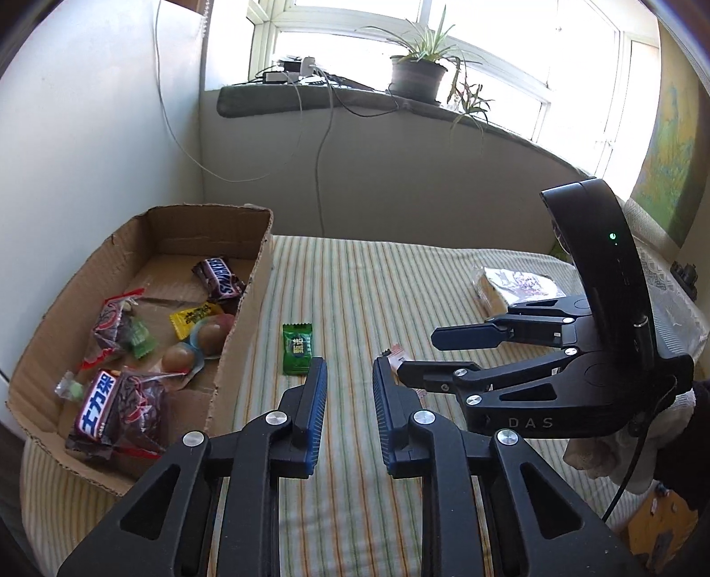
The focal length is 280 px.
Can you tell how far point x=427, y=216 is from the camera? Approximately 70.5 centimetres.
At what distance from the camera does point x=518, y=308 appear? Close to 17.8 centimetres.
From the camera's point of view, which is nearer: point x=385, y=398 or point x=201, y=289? Point x=385, y=398.
